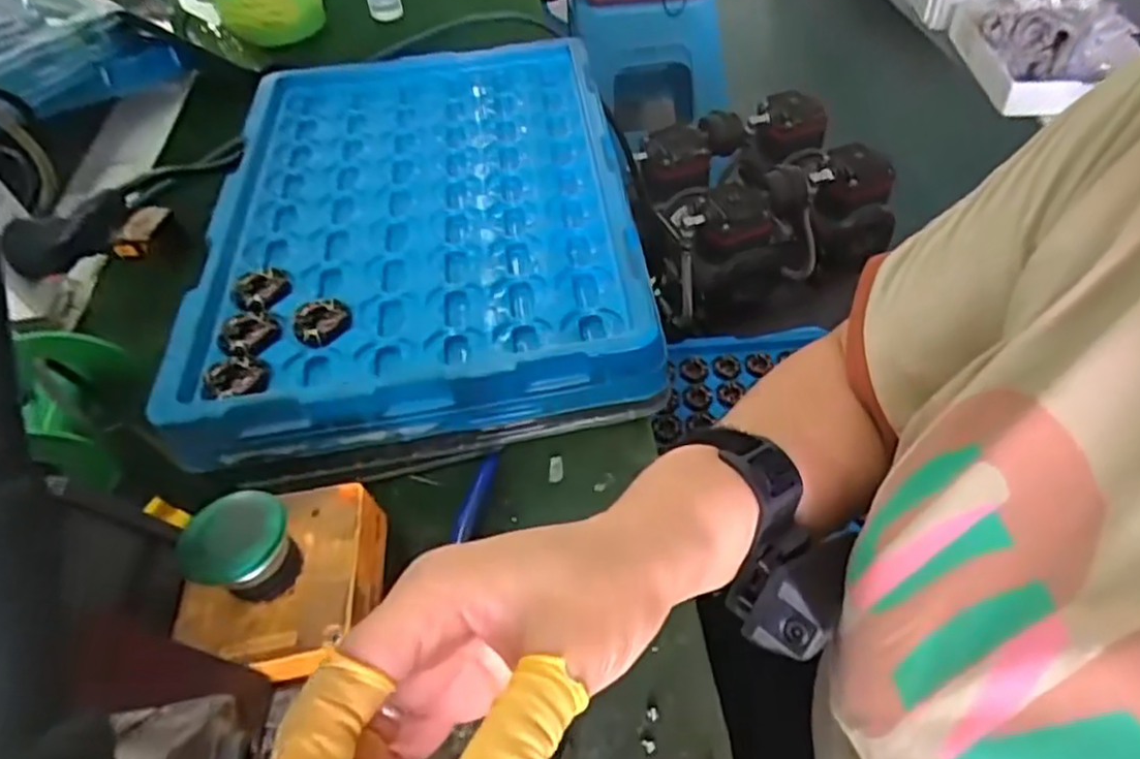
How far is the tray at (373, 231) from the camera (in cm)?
49.8
